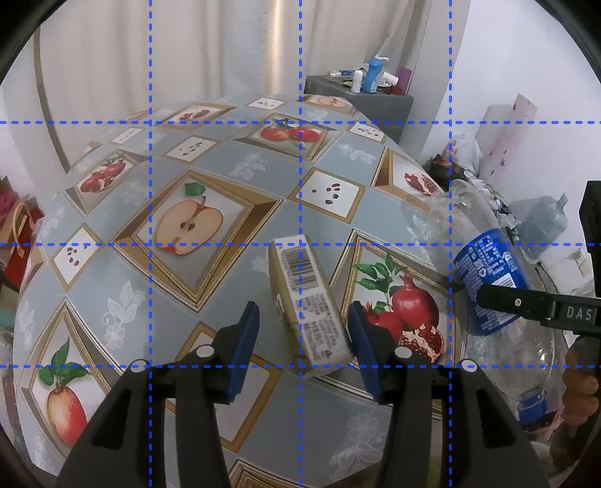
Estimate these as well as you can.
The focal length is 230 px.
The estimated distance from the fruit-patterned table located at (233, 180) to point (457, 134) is 1610mm.
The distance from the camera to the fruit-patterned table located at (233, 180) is 240mm.
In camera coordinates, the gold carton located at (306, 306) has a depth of 111mm.
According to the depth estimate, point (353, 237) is 209mm from the camera.
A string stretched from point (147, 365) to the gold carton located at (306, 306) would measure 77mm.
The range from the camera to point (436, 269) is 199mm.
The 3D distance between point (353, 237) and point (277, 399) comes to 150mm.
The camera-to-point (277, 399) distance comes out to 127mm.
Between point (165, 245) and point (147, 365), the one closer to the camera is point (147, 365).
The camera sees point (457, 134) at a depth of 1137mm.
